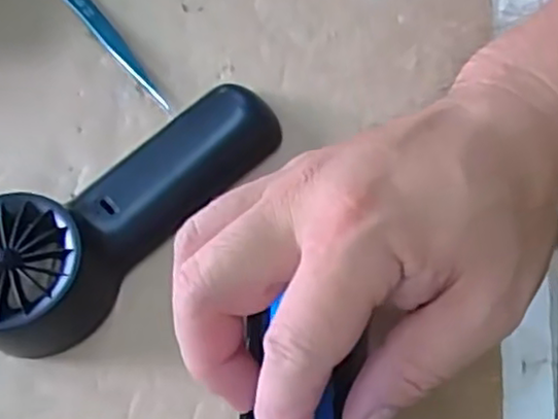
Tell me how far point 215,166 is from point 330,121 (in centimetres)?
5.7

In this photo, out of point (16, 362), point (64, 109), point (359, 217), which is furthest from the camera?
point (64, 109)

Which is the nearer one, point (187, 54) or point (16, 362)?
point (16, 362)

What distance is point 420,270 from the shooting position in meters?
0.206

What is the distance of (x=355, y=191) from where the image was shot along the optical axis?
8.09 inches

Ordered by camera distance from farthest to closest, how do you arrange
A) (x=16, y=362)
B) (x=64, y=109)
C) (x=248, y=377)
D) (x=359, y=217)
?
(x=64, y=109) → (x=16, y=362) → (x=248, y=377) → (x=359, y=217)

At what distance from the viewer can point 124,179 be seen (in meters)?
0.317

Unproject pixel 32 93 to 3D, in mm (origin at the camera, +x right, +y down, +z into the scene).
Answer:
(-112, -52, 359)

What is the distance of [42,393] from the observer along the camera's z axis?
297mm

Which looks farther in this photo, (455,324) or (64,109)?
(64,109)

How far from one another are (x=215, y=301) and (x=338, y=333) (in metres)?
0.040

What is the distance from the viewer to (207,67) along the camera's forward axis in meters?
0.354

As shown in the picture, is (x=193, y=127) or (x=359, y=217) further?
(x=193, y=127)

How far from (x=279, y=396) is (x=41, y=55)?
230 mm

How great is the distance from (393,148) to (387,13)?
6.10 inches

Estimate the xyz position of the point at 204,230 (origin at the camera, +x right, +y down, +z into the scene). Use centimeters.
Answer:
(-2.3, 0.7, 23.9)

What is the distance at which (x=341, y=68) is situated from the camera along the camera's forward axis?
34.2 centimetres

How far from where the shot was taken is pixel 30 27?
37.5cm

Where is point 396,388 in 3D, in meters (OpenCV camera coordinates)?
(0.038, 0.058, 0.223)

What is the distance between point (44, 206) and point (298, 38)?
138 mm

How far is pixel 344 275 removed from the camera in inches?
7.95

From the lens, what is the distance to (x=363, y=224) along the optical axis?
202mm

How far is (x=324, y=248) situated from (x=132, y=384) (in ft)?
0.422
